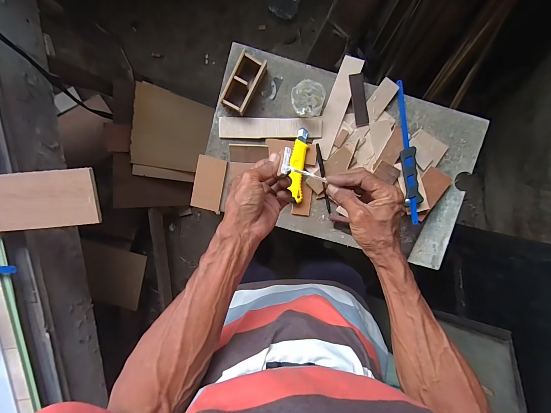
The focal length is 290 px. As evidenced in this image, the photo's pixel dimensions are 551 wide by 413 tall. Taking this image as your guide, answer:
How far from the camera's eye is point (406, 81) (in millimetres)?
1056

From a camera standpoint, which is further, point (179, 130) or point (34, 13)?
point (179, 130)

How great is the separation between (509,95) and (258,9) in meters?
0.960

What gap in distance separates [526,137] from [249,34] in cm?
105.9

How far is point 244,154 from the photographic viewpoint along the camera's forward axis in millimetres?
578

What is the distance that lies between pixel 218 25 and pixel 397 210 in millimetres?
1135

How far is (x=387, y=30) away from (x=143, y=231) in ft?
3.737

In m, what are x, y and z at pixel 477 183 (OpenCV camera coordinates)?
(0.826, -0.091, 1.140)

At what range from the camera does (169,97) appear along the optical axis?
1.011 meters

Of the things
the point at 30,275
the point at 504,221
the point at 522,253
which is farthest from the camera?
the point at 504,221

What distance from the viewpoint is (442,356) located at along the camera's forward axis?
1.008ft

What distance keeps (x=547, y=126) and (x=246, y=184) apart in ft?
3.376

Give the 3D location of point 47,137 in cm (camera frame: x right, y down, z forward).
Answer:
(-46.2, -14.0, 60.6)

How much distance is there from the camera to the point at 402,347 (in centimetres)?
33.1

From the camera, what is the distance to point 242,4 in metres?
1.129

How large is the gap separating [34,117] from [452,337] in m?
1.181

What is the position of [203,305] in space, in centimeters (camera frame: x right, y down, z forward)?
(-7.9, 11.0, 31.9)

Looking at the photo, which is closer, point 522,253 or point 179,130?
point 522,253

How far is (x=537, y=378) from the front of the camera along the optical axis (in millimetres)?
674

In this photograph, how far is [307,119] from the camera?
60.3 cm

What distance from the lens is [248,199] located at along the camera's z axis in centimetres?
33.9

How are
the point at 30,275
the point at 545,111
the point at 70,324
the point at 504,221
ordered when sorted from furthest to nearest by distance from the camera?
the point at 504,221 > the point at 545,111 > the point at 70,324 > the point at 30,275

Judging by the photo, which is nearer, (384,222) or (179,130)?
(384,222)
